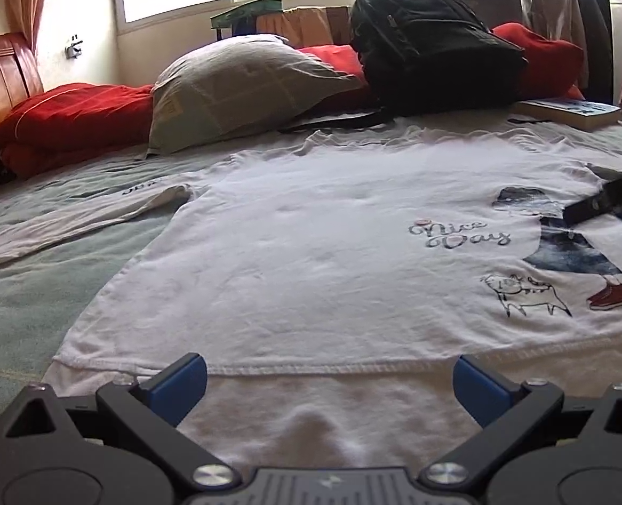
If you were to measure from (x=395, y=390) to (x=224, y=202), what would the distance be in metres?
0.288

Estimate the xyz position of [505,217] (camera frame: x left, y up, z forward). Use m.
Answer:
(-0.161, 0.030, 0.303)

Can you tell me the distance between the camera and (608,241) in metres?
0.248

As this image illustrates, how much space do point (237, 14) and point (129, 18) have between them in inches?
41.88

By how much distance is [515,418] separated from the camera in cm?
7.1

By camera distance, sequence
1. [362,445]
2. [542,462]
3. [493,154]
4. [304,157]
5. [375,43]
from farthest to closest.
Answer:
[375,43] → [304,157] → [493,154] → [362,445] → [542,462]

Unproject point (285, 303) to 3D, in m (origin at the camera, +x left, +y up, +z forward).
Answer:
(0.015, -0.030, 0.235)

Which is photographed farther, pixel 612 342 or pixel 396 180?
pixel 396 180

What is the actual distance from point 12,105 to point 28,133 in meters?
0.556

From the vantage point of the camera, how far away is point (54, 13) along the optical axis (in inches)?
58.88

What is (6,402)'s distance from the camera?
17.6cm

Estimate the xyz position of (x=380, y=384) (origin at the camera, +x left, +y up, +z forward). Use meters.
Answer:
(-0.032, -0.062, 0.177)

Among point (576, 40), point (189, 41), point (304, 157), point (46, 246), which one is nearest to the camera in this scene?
point (46, 246)

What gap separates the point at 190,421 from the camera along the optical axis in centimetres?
16.7

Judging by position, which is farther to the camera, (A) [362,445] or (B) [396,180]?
(B) [396,180]

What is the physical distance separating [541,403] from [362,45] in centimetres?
85.7

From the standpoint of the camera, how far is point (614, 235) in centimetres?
25.5

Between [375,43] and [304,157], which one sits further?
[375,43]

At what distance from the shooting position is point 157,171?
59.7 centimetres

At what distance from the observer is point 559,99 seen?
0.834 meters

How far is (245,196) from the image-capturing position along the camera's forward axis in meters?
0.417

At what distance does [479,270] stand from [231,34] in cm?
205.6

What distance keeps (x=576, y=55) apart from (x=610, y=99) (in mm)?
1197
